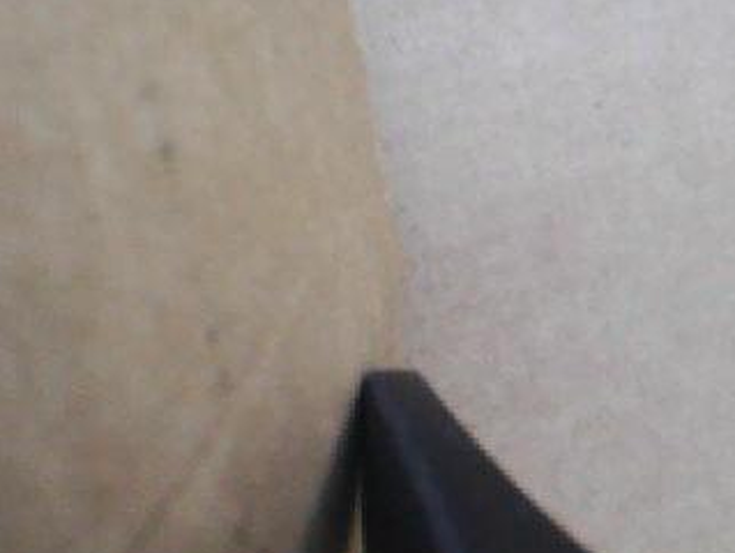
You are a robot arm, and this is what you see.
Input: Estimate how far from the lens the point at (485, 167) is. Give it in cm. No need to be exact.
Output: About 16 cm.
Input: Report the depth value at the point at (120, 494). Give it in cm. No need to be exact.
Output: 7 cm.
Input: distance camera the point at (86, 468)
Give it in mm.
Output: 69 mm from the camera.
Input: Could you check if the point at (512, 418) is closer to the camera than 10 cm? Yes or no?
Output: no
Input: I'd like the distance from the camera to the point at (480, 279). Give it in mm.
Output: Depth: 163 mm.
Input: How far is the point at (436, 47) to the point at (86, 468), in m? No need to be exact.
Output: Approximately 0.10 m.
